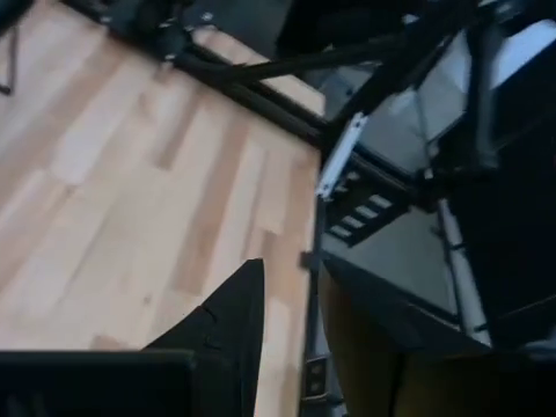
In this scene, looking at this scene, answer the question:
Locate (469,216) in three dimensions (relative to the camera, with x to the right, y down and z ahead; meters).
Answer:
(1.247, 0.050, 2.494)

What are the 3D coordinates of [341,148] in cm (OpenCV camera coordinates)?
(10.9, -10.4, 66.0)

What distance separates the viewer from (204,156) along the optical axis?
0.550 meters

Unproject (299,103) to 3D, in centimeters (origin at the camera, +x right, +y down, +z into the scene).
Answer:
(4.0, -20.3, 73.3)

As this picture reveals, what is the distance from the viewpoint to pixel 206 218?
0.493 meters

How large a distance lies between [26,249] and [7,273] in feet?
0.094

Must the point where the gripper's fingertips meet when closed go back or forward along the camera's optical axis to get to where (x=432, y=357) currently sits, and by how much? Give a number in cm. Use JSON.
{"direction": "back", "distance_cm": 5.4}

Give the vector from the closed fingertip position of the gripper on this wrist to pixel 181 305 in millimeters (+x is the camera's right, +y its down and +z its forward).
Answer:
(-112, 87, 299)

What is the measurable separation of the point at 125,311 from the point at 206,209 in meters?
0.175

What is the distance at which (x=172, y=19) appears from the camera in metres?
0.571

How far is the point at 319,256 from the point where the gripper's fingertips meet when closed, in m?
0.454

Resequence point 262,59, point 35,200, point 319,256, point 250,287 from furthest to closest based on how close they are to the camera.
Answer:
point 262,59, point 319,256, point 35,200, point 250,287

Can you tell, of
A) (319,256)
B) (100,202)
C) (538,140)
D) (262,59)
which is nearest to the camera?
(100,202)

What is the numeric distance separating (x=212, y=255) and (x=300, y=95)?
428 mm

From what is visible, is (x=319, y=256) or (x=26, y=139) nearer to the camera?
(x=26, y=139)

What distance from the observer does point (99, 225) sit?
16.05 inches

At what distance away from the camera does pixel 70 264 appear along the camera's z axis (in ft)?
1.208

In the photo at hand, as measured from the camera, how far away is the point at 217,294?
3.12 inches

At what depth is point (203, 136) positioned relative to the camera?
0.573m

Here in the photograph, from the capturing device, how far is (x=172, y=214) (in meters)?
0.467

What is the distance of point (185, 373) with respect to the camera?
1.36 inches

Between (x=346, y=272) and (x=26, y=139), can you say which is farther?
(x=26, y=139)

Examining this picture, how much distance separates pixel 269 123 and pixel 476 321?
198.5 centimetres

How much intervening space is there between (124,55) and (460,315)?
81.47 inches

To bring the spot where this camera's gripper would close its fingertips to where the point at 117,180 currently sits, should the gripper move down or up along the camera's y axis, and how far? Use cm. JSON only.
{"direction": "up", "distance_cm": 5.5}

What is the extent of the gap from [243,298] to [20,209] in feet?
1.282
